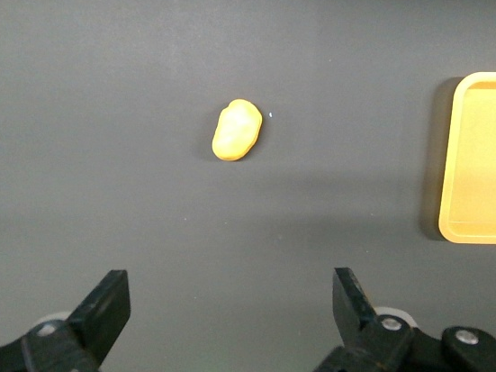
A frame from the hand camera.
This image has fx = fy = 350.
<question>In the tool frame, what's the up-or-down component of the offset to the potato from the tool axis?
a. 7.6 cm down
b. 7.6 cm up</question>
<answer>b</answer>
<question>Project the fingertip-to-potato vector onto the approach axis: how long is it?
a. 8.8 cm
b. 67.9 cm
c. 17.4 cm
d. 34.4 cm</question>
<answer>d</answer>
